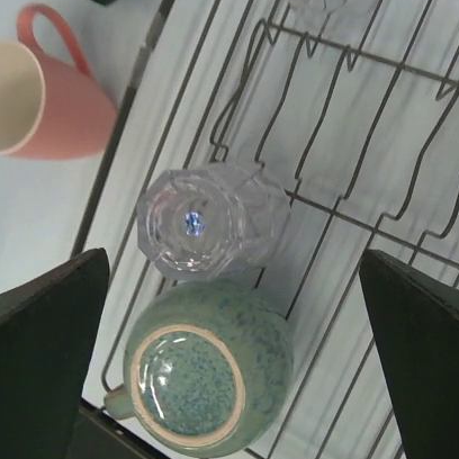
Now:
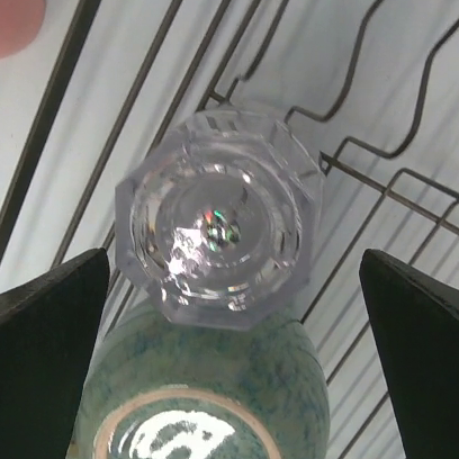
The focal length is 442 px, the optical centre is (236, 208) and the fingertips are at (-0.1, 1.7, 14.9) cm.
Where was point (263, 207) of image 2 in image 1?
[215, 209]
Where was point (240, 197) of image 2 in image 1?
[203, 205]
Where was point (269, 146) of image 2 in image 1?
[216, 175]
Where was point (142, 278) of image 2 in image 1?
[153, 253]
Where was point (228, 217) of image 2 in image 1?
[197, 216]
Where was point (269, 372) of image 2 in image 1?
[232, 317]
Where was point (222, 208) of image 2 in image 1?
[195, 211]
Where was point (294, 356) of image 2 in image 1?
[253, 311]
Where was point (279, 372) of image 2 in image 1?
[239, 318]
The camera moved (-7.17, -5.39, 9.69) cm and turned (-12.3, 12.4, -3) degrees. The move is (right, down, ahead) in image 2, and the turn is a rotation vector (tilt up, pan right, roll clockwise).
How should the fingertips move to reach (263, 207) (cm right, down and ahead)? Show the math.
Same point in image 1: (215, 209)
Lens distortion: small
Without the rotation = (215, 209) rotated by (12.3, -12.4, 3) degrees = (117, 107)
Parallax in x = 117 - 263 = -146 px
Pixels from centre = 117 - 236 = -119 px
Depth = (focal length × move right - pixels from centre × move ahead) / parallax = (442 × (-7.17) - (-119) × 9.69) / (-146) = (-3169.14 - (-1153.11)) / (-146) = -2016.03 / (-146) = 13.8 cm
Right of the camera = (x - centre x) × depth / focal length = (263 - 236) × 13.8 / 442 = 0.8 cm
Down from the camera = (y - centre y) × depth / focal length = (207 - 208) × 13.8 / 442 = 0.0 cm
Offset = (right, down, depth) - fingertips = (0.8, 0.0, 13.8) - (-0.1, 1.7, 14.9) = (0.9, -1.7, -1.1) cm
Between the fingers? no
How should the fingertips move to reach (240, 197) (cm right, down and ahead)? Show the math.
Same point in image 1: (203, 205)
Lens distortion: small
Without the rotation = (203, 205) rotated by (12.3, -12.4, 3) degrees = (104, 101)
Parallax in x = 104 - 240 = -136 px
Pixels from centre = 104 - 236 = -132 px
Depth = (focal length × move right - pixels from centre × move ahead) / parallax = (442 × (-7.17) - (-132) × 9.69) / (-136) = (-3169.14 - (-1279.08)) / (-136) = -1890.06 / (-136) = 13.9 cm
Right of the camera = (x - centre x) × depth / focal length = (240 - 236) × 13.9 / 442 = 0.1 cm
Down from the camera = (y - centre y) × depth / focal length = (197 - 208) × 13.9 / 442 = -0.3 cm
Offset = (right, down, depth) - fingertips = (0.1, -0.3, 13.9) - (-0.1, 1.7, 14.9) = (0.2, -2.0, -1.0) cm
Between the fingers? no
